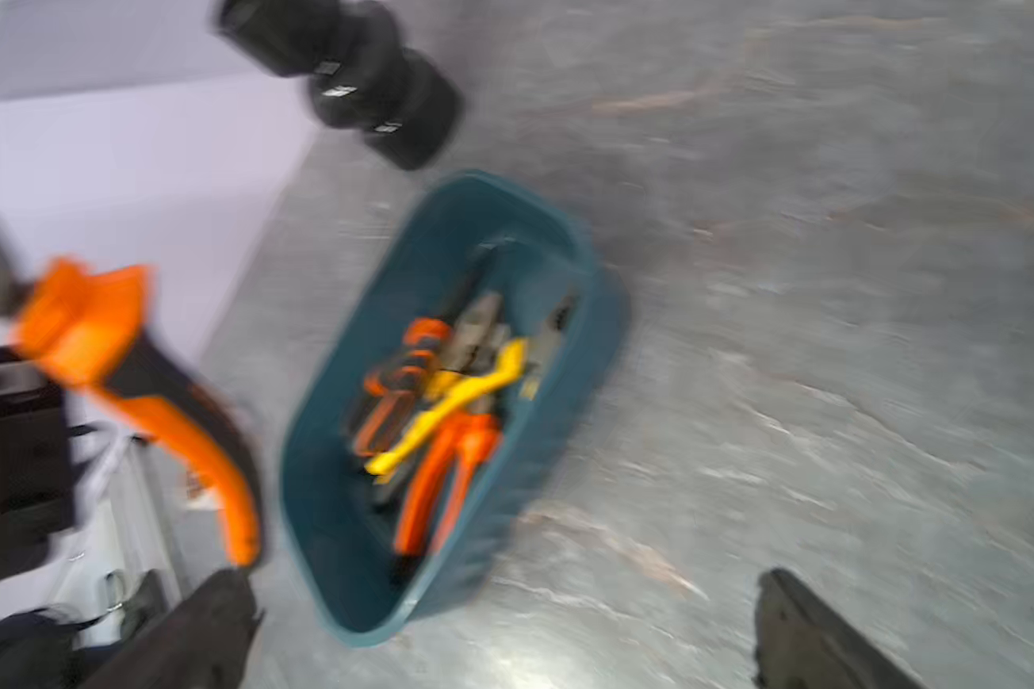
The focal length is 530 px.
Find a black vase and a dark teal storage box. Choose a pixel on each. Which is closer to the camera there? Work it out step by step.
Black vase: at (377, 88), depth ≈ 41.5 cm
Dark teal storage box: at (477, 210), depth ≈ 36.0 cm
Compare the depths: 36.0 < 41.5
Closer: dark teal storage box
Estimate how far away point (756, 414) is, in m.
0.25
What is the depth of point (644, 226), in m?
0.32
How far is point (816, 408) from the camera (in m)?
0.24
